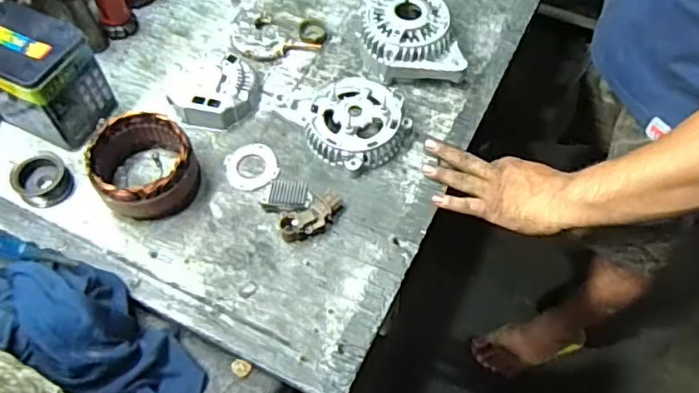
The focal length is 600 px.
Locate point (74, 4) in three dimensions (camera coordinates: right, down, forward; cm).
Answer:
(-34.9, -24.3, 76.2)

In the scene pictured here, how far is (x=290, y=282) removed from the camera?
65.9 cm

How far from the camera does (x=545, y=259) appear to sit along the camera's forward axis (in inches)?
61.36

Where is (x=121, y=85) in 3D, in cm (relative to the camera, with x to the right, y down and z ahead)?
(-30.2, -14.7, 79.6)

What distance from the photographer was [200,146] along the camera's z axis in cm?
74.3

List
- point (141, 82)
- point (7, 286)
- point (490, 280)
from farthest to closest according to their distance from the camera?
point (490, 280) → point (141, 82) → point (7, 286)

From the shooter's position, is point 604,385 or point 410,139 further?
point 604,385

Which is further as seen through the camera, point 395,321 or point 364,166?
point 395,321

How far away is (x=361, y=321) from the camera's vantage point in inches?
25.17

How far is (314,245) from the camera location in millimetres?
683

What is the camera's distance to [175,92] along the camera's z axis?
0.761 metres

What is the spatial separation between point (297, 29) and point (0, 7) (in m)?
0.362

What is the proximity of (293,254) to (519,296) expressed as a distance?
3.480 ft

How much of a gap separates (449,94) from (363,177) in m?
0.174

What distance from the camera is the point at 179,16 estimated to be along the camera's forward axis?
34.08 inches

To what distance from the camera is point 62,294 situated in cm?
58.1

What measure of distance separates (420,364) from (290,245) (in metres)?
0.856

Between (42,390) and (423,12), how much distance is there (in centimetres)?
61.3

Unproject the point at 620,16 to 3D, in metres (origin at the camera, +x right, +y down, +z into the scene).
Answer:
(0.378, -0.252, 0.840)

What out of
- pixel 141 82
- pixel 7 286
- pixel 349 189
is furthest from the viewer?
pixel 141 82

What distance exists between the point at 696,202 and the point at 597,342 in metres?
1.041

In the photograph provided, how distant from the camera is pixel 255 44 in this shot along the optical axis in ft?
2.666

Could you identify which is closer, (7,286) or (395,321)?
(7,286)
